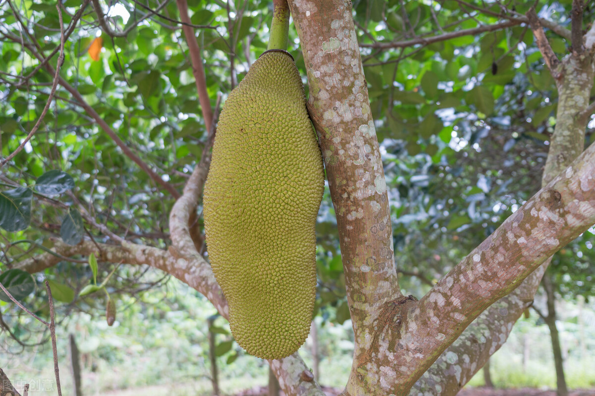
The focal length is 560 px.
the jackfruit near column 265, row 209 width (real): 20.9 centimeters.
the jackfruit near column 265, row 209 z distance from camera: 101.4 centimeters.
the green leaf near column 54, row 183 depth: 125.0 centimeters.
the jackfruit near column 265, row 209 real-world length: 56.1 centimeters.
